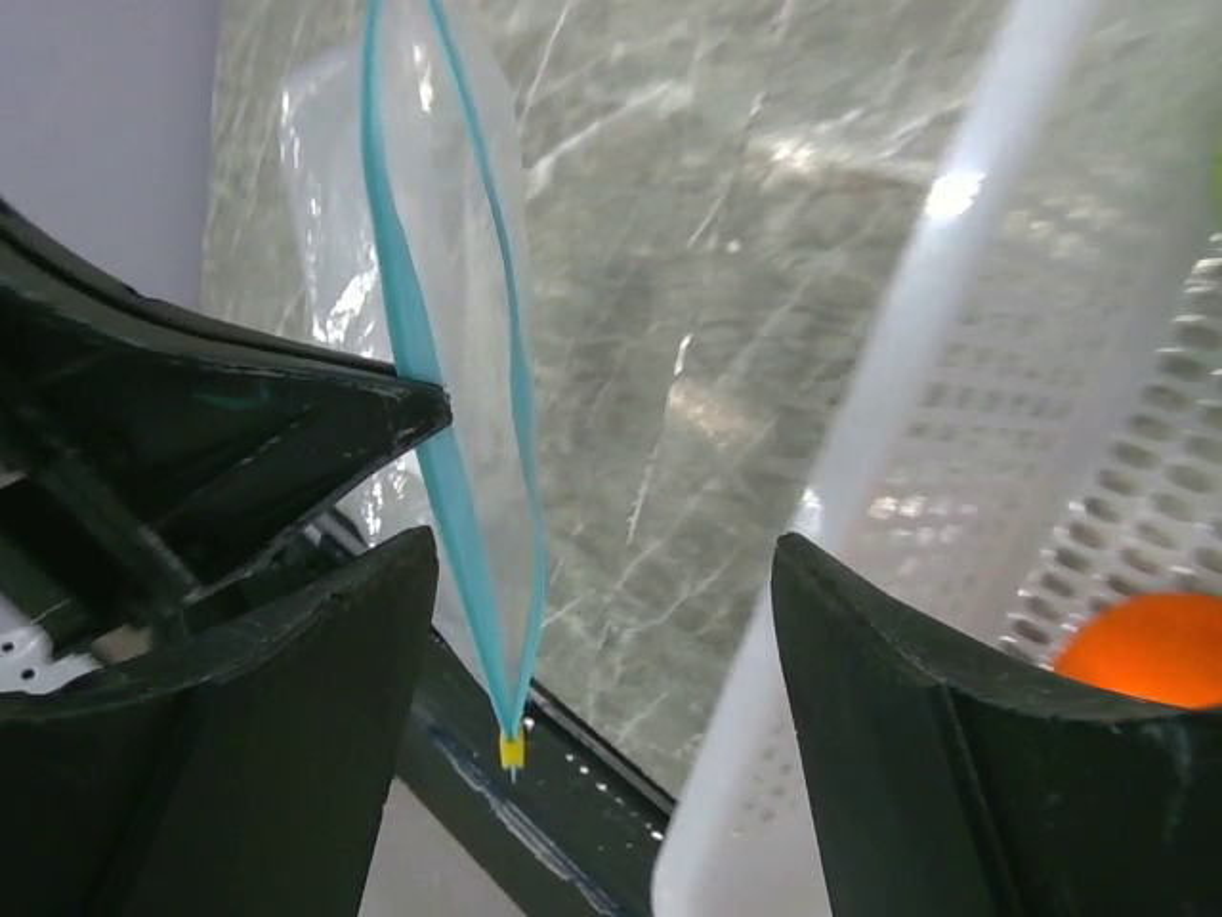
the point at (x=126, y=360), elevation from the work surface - 220mm
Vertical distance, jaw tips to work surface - 168mm
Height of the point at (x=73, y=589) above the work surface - 232mm
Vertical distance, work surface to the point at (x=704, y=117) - 0mm
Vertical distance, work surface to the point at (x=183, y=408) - 208mm
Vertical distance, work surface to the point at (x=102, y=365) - 224mm
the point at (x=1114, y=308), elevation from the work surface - 23mm
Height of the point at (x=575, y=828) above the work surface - 0mm
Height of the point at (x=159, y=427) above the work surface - 213mm
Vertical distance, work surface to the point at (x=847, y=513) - 105mm
